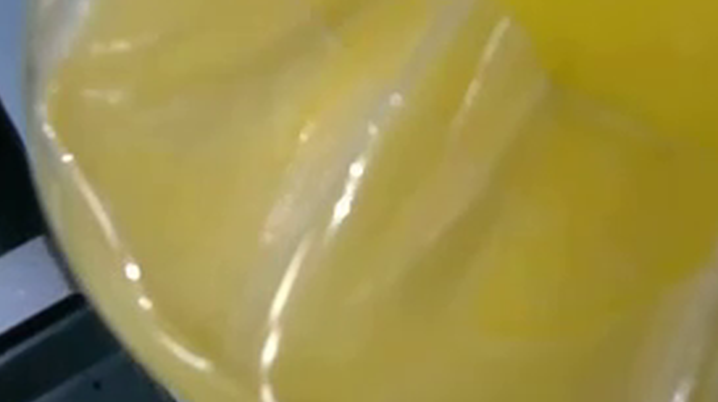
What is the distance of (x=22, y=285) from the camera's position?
1.741ft

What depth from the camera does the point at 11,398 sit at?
0.51 meters

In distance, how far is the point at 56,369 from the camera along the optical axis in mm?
515

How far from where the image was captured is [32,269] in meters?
0.54

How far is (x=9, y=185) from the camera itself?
580 millimetres

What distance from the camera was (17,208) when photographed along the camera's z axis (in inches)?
22.37
